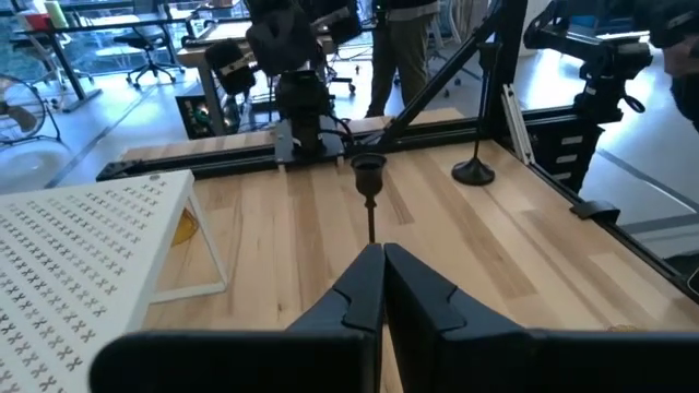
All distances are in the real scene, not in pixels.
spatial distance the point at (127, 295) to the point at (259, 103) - 112.8 inches
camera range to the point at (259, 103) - 113.5 inches
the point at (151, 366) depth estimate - 1.4 inches
